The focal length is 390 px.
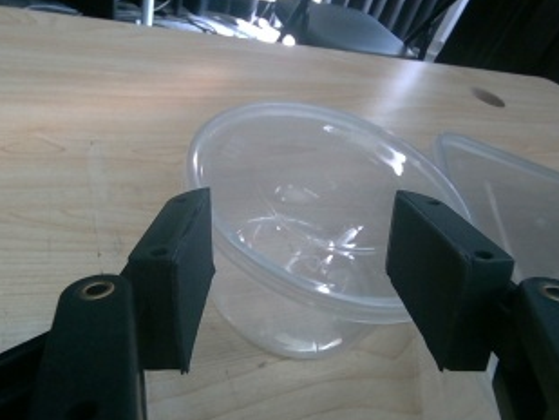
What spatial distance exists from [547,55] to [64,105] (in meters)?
1.68

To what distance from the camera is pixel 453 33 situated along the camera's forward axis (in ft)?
4.70

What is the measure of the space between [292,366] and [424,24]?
120.5cm

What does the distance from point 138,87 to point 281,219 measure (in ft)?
0.56

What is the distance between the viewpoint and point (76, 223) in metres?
0.19

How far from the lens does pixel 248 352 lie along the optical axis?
16.8 centimetres

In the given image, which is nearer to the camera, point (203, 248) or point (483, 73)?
point (203, 248)

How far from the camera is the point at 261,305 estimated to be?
7.23 inches

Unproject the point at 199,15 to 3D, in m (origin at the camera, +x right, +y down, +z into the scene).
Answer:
(-0.410, -0.998, 1.984)

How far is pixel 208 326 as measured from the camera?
17.1cm

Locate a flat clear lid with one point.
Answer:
[552,216]

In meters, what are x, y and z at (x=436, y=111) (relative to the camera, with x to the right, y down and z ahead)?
(0.168, -0.106, 0.425)

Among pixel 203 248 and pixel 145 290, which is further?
pixel 203 248

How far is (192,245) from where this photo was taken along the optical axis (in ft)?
0.27

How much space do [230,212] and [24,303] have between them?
0.309 ft

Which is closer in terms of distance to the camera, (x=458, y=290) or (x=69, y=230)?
(x=458, y=290)

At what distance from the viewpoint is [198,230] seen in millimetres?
89

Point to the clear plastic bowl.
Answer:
[317, 216]

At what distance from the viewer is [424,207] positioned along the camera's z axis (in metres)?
0.10
